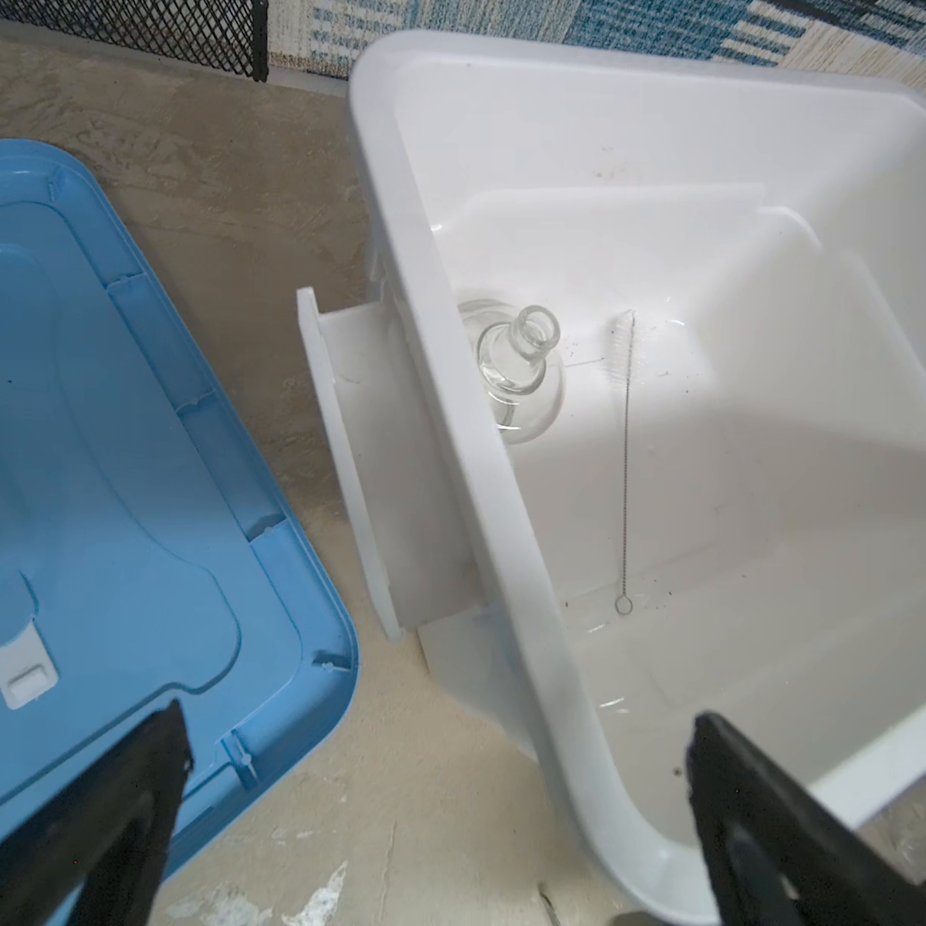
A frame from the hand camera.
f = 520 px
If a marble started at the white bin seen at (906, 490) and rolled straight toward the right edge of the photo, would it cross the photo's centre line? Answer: No
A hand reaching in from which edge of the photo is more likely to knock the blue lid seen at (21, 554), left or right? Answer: Left
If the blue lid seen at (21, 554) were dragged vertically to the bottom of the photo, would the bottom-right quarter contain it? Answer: No
